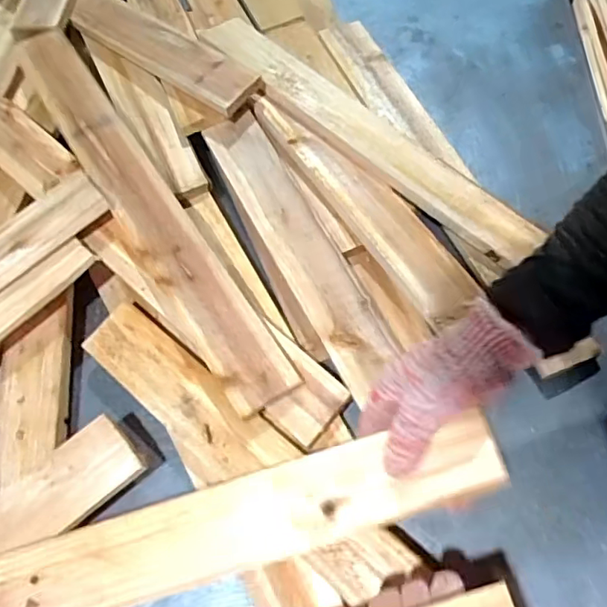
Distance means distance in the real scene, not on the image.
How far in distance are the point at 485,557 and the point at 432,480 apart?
11.0cm

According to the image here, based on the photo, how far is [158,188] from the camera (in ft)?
1.818

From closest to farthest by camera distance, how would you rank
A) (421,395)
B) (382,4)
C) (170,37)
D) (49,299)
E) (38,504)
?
1. (421,395)
2. (38,504)
3. (49,299)
4. (170,37)
5. (382,4)

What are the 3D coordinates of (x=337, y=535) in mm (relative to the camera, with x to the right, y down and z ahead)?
(24, 157, 387)

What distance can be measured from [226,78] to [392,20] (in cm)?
28.5

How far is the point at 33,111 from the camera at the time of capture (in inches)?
24.33

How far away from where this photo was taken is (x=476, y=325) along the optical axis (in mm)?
382

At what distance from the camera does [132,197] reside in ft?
1.780

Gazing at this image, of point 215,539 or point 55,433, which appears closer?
point 215,539

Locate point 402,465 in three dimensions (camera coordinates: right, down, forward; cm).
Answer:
(6.8, 11.0, 38.3)

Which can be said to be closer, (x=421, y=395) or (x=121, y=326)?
(x=421, y=395)

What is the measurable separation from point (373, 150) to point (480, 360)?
0.290 m

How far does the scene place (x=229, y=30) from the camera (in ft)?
2.140

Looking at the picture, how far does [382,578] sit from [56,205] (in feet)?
1.430

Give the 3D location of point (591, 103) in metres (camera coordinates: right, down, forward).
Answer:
(0.344, -0.239, 0.641)

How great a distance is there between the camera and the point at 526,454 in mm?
478

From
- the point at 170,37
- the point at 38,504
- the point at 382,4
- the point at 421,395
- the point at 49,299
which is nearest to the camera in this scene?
the point at 421,395

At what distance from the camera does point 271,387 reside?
47.5 cm

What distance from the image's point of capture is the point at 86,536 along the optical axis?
0.408 meters

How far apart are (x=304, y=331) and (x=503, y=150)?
317 millimetres

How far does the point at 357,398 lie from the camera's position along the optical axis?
0.476m

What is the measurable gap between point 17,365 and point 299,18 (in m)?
0.542
